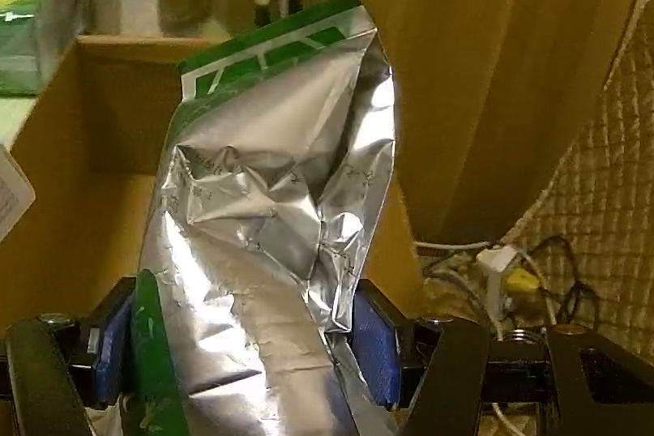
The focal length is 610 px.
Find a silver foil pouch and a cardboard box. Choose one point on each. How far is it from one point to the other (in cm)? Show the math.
Silver foil pouch: pixel (279, 143), depth ≈ 13.4 cm
Cardboard box: pixel (91, 139), depth ≈ 48.4 cm
Difference in the image plane ≈ 13.2 cm
Depth difference = 48.4 − 13.4 = 35.0 cm
Distance = √(difference in the image plane² + depth difference²) = √(13.2² + 35.0²) = 37.4 cm
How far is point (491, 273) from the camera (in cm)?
77.4
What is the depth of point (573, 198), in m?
0.754
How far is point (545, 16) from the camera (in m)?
0.754
